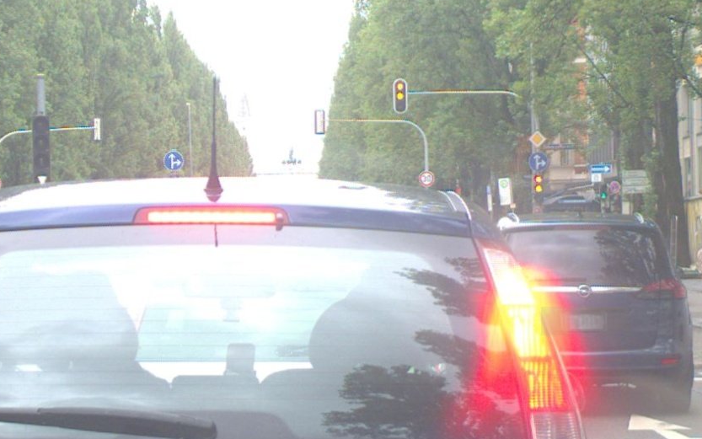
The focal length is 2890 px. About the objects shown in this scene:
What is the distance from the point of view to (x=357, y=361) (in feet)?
19.9

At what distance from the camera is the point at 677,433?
2122cm

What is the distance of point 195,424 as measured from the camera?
592cm

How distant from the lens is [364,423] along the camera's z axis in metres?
5.91

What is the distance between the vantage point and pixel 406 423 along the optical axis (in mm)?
5900

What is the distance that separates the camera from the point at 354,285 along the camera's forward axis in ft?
18.1

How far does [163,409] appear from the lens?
5.53m

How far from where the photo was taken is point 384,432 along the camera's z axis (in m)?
5.88
